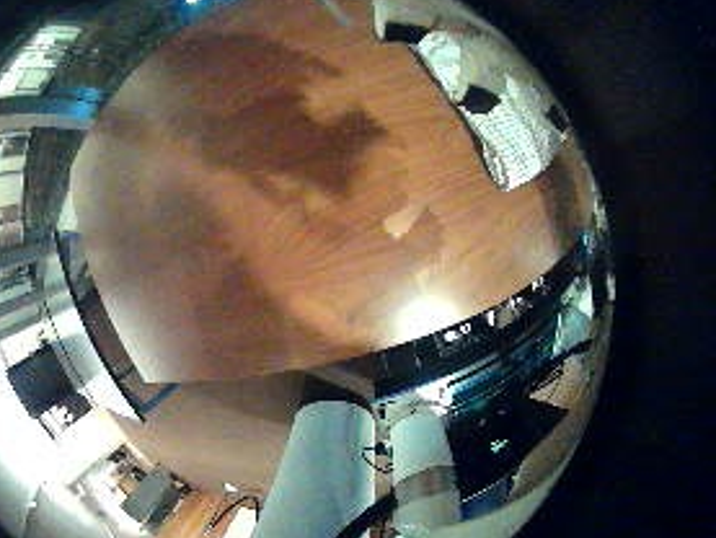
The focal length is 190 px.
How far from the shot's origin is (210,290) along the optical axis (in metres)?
0.18

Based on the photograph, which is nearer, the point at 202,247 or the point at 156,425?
the point at 202,247

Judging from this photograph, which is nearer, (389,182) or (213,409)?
(389,182)

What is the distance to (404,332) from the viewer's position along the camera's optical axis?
0.22m

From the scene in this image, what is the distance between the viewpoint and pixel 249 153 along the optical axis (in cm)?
16.6

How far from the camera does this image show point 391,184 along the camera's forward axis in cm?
19.0

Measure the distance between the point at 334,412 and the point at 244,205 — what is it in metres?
1.11

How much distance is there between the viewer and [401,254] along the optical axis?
203 mm

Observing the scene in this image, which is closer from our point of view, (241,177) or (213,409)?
(241,177)

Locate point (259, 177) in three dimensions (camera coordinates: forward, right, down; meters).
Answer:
(0.172, -0.092, -0.098)

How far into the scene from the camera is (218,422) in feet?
3.51

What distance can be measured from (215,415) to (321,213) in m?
1.90

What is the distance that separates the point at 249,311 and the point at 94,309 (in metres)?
2.63

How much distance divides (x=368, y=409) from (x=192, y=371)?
1.16 metres

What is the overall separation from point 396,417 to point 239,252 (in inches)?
14.07

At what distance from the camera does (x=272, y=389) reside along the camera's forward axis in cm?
103.0

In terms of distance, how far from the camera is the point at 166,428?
1065mm

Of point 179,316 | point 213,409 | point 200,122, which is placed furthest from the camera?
point 213,409

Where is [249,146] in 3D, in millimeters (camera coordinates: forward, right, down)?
(164, -100, -135)

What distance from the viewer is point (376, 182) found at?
0.616ft

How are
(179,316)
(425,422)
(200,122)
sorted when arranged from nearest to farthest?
(200,122)
(179,316)
(425,422)

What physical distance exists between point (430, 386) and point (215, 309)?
34.5 cm

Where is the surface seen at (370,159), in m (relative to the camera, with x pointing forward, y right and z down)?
(0.184, 0.019, -0.105)
